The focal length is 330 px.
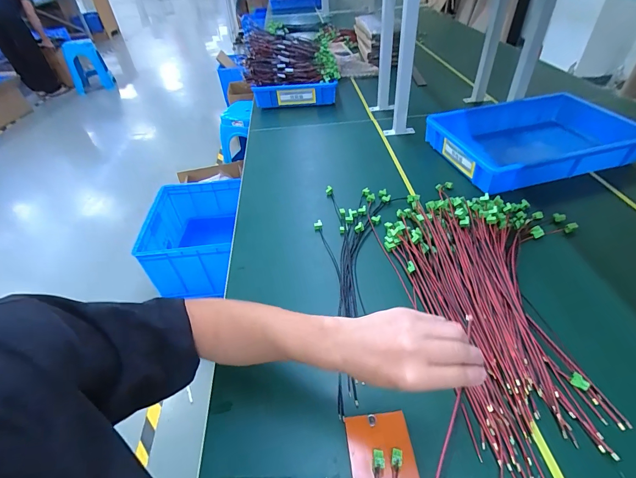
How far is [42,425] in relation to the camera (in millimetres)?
234

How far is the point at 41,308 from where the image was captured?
0.280 meters

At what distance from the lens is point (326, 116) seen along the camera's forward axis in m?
1.089

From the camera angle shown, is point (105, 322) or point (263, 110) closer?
point (105, 322)

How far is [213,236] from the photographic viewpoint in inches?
54.49

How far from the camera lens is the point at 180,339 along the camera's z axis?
0.382 meters

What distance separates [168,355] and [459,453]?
34.6 centimetres

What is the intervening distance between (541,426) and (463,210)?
0.368 metres

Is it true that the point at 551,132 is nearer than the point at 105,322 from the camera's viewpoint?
No

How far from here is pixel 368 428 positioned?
0.399m

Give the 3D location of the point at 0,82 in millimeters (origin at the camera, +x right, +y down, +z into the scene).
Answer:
(-1817, -894, 1959)

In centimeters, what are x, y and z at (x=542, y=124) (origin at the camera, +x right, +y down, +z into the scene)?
(63.5, -32.4, 93.7)

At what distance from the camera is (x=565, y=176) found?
747 millimetres

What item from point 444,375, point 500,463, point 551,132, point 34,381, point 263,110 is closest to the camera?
point 34,381

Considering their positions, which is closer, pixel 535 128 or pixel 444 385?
pixel 444 385

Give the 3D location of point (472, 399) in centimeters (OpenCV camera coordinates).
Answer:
(19.1, 19.8, 41.0)

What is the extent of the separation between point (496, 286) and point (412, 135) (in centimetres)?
58.8

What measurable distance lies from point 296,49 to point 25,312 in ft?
3.987

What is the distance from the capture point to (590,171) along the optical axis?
0.761 metres

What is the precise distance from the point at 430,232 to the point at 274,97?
79.7 cm

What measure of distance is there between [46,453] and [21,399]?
0.131 feet

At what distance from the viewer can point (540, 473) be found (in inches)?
14.27

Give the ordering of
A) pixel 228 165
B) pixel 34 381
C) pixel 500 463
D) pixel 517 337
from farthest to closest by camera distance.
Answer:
1. pixel 228 165
2. pixel 517 337
3. pixel 500 463
4. pixel 34 381
